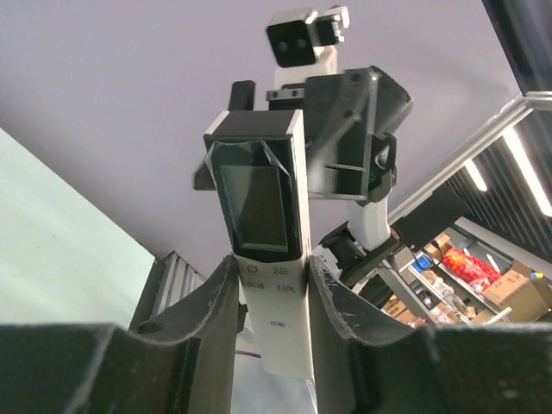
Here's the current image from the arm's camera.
depth of the spot at pixel 55,235: 53 centimeters
further back: the spot at pixel 47,273 or the spot at pixel 327,316: the spot at pixel 47,273
depth to the spot at pixel 477,260: 408 centimeters
range to the spot at pixel 500,245: 419 centimeters
lens-to-spot at pixel 109,219 distance: 69 centimeters
the spot at pixel 55,235 distance from the spot at pixel 47,273: 9 centimeters
estimated depth of the spot at pixel 355,72: 26 centimeters
